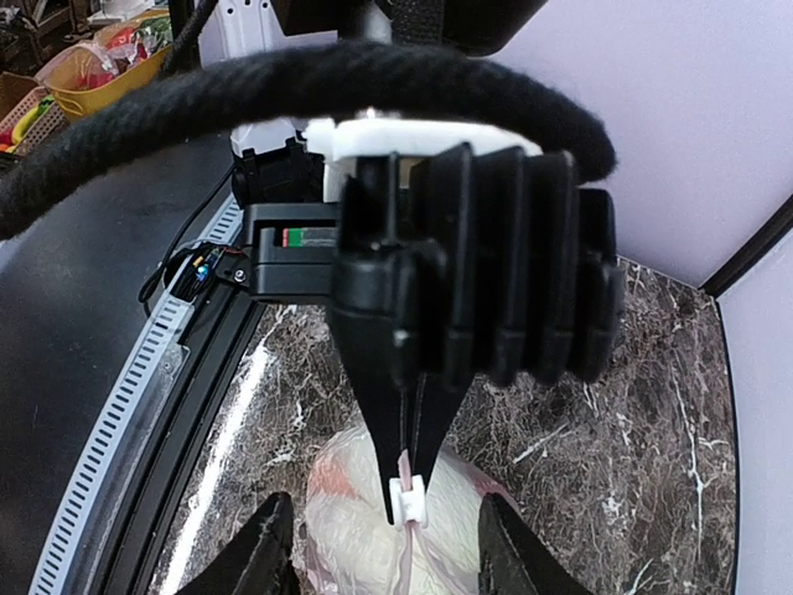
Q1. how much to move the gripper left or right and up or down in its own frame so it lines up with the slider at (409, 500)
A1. right: 7 mm, down: 20 mm

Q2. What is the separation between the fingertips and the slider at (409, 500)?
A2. approximately 29 mm

